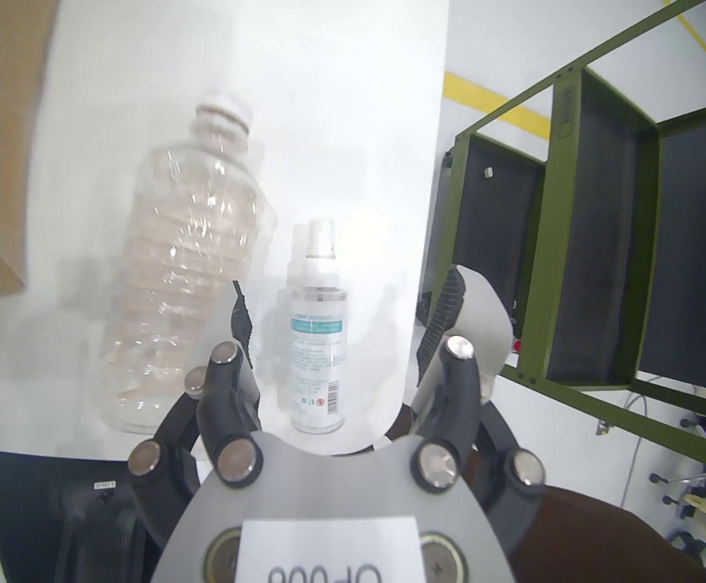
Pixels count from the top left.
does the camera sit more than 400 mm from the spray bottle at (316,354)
No.
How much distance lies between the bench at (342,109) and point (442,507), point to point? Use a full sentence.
Measured point to point, the bench at (342,109) and point (442,507) are 238 mm apart.
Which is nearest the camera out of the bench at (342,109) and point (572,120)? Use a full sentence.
The nearer to the camera, of the bench at (342,109) and point (572,120), is the bench at (342,109).
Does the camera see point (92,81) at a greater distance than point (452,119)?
No.
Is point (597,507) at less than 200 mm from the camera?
No.
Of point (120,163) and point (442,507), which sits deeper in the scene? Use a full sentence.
Of the two, point (120,163) and point (442,507), the farther is point (120,163).
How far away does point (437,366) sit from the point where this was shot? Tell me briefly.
Measured from the camera, point (437,366) is 80 mm away.
